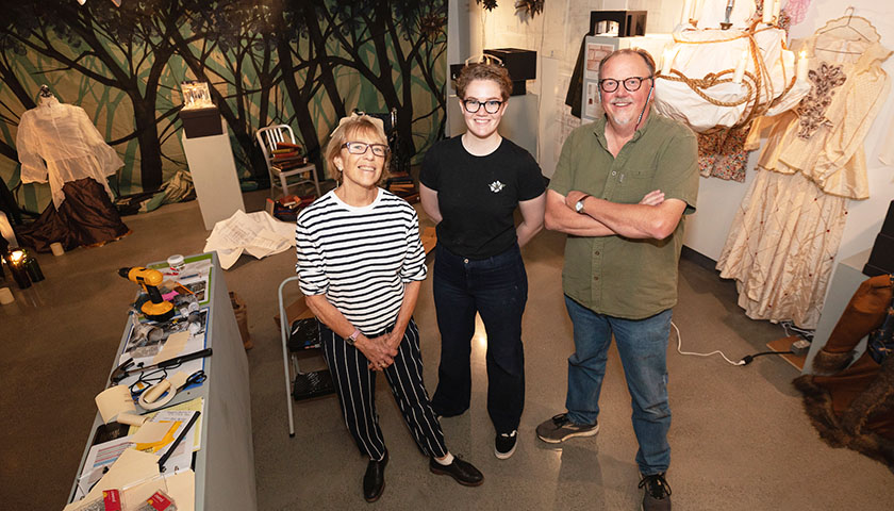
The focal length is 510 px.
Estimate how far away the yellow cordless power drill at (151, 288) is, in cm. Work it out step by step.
Edges: (135, 266), (167, 320)
Real size ≈ 24.8 cm
Apparent size = √((167 - 135)² + (320 - 266)²) = 63 px
Depth = focal length × real size / apparent size = 510 × 24.8 / 63 = 200.8 cm
